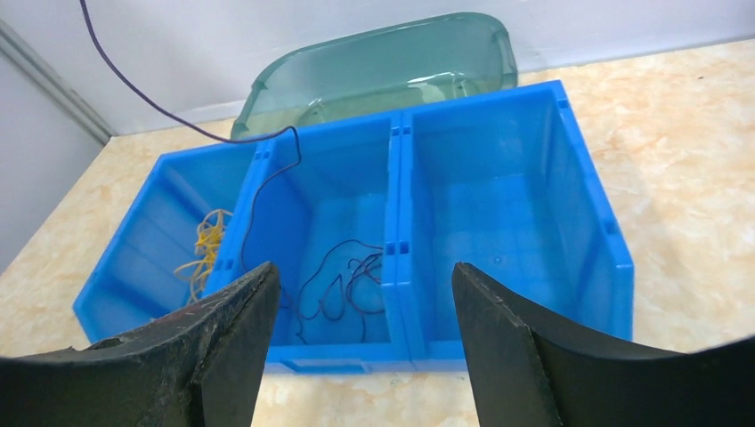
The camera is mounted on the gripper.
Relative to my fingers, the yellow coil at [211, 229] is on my left.
